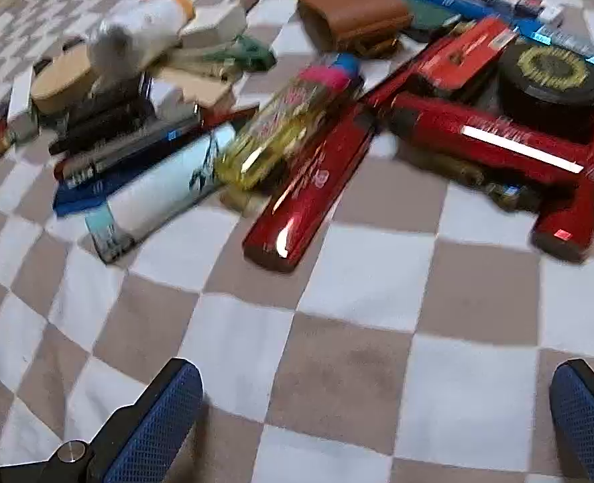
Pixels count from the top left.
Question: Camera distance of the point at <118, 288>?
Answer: 16.2 cm

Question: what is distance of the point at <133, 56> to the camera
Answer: 21.0 cm

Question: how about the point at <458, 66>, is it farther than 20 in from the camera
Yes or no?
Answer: No

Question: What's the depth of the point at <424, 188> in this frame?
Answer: 15.4 cm

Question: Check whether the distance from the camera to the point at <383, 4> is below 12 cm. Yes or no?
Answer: No

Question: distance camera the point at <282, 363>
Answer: 12.8 cm

